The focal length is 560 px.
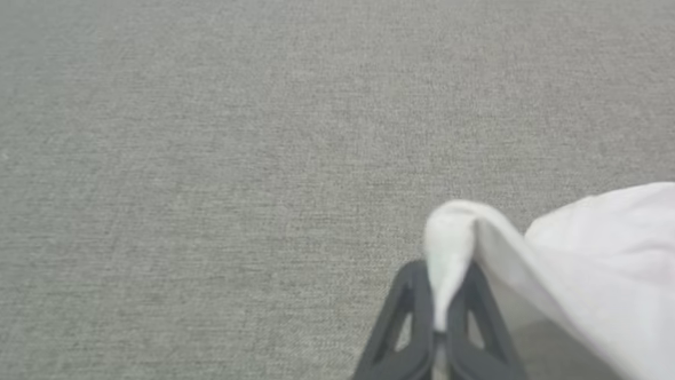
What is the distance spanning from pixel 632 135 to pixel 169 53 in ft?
0.766

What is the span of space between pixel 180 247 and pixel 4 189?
0.082 meters

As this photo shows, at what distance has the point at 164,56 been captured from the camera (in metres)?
0.312

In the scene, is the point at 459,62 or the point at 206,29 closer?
the point at 459,62

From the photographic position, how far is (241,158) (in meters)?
0.238

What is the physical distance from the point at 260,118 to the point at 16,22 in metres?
0.200

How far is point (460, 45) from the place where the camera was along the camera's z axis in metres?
0.299

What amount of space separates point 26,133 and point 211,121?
77 mm

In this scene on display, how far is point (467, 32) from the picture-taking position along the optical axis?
0.313 meters

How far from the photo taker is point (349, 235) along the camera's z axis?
0.656ft

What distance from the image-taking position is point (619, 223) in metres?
0.171

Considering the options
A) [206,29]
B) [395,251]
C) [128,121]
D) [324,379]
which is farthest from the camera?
[206,29]

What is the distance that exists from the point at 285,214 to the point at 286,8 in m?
0.185

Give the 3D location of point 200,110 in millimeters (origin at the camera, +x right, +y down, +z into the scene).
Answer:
(-58, -35, 267)

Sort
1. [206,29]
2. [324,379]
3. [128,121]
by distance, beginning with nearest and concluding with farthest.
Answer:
1. [324,379]
2. [128,121]
3. [206,29]

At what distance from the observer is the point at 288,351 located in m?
0.170

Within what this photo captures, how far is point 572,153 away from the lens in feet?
0.721

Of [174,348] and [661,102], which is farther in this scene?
[661,102]

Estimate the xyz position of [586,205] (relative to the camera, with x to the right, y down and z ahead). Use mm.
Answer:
(87, 5, 183)

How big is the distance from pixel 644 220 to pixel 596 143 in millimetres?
61

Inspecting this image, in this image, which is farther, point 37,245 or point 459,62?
point 459,62

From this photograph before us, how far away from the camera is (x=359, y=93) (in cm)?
26.8

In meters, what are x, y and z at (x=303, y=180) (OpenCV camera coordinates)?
(-0.012, -0.004, 0.224)
